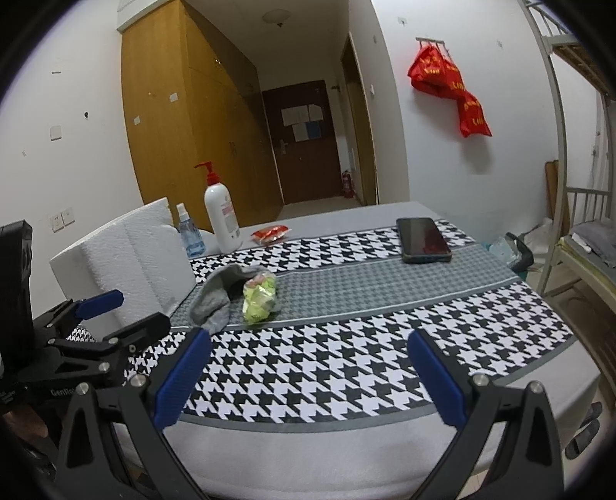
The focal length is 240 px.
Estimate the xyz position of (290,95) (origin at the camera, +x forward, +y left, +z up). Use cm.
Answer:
(315.2, 29.6, 272.4)

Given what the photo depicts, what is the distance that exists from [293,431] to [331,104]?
4087 millimetres

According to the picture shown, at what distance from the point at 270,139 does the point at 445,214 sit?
3.195m

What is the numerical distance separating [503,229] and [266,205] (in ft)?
8.639

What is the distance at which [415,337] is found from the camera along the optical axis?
99 mm

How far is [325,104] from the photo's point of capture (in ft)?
10.543

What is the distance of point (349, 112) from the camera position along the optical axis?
2574 millimetres

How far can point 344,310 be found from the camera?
0.263m

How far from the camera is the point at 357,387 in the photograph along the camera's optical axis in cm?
17.3

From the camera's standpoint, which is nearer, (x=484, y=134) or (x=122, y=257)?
(x=122, y=257)

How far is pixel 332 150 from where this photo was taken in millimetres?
3589

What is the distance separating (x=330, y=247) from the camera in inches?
16.56

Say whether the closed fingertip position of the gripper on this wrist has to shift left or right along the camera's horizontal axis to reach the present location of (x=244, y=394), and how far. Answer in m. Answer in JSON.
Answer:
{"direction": "left", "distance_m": 0.058}

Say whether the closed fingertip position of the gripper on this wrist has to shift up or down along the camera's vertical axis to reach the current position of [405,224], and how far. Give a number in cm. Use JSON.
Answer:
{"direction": "up", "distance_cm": 10.9}

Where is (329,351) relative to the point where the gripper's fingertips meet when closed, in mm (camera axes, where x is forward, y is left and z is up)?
(85, -19, -50)

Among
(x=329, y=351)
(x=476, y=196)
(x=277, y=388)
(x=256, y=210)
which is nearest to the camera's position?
(x=277, y=388)

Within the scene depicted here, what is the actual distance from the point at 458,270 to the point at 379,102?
1.631 metres

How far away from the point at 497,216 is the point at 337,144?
2.908m

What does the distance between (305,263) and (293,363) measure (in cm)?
19.9

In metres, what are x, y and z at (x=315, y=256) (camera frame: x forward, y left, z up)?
(0.397, -0.012, 0.008)

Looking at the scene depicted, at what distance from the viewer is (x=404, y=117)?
1070mm

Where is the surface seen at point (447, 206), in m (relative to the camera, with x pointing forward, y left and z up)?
(1.293, -0.892, 0.352)

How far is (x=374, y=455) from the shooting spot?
0.379 feet

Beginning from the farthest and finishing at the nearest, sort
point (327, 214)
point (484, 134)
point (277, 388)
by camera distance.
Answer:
point (484, 134)
point (327, 214)
point (277, 388)

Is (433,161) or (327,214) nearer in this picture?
(327,214)

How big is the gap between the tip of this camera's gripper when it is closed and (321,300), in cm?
16.0

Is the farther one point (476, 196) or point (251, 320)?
point (476, 196)
